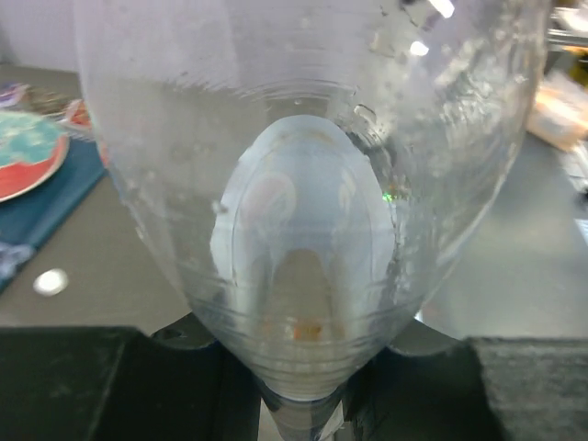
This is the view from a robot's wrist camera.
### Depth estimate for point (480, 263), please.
58.2 cm.

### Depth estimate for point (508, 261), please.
59.1 cm.

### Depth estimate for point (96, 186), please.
59.4 cm.

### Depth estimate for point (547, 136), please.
79.2 cm.

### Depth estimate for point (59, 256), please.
51.1 cm.

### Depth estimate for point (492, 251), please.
59.9 cm.

